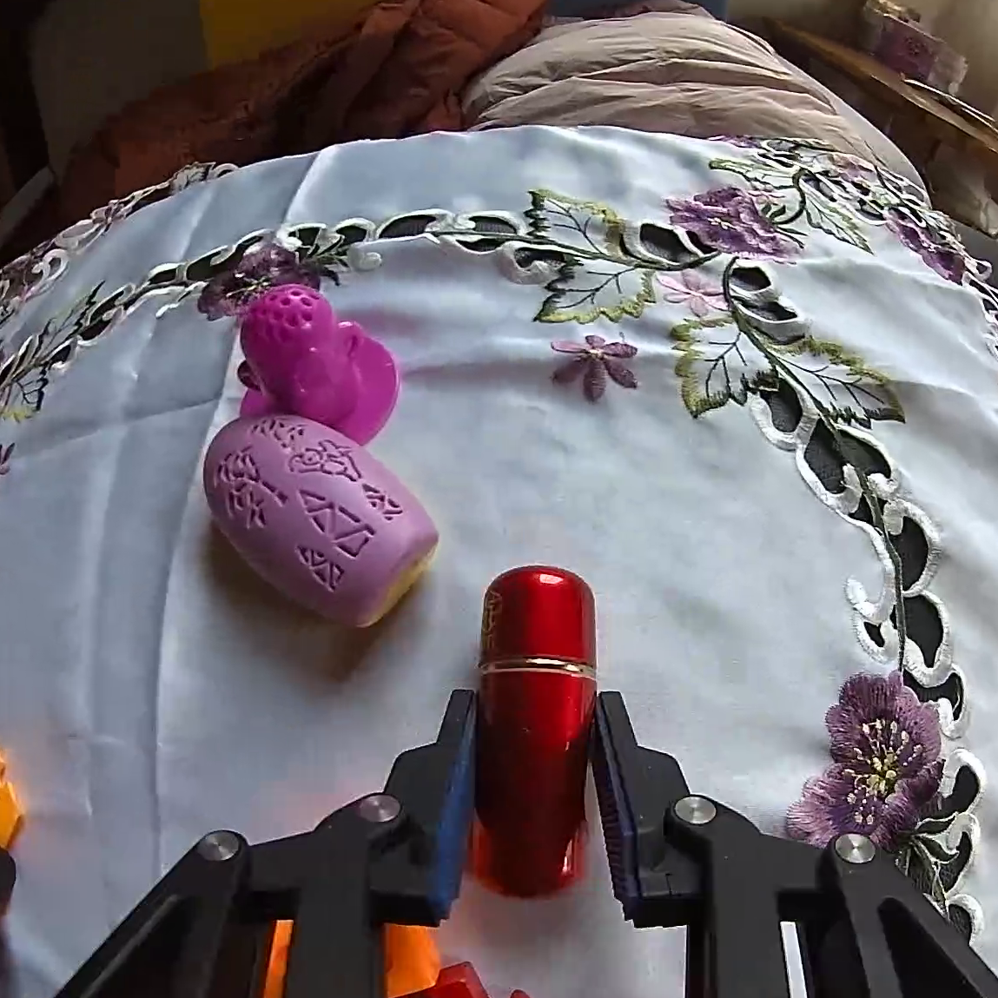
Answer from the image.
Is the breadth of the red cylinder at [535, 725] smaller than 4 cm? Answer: Yes.
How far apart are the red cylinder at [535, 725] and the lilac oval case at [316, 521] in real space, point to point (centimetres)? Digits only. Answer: 6.7
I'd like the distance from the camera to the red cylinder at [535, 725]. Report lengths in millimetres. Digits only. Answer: 103
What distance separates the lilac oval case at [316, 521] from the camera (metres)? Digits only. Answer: 0.116
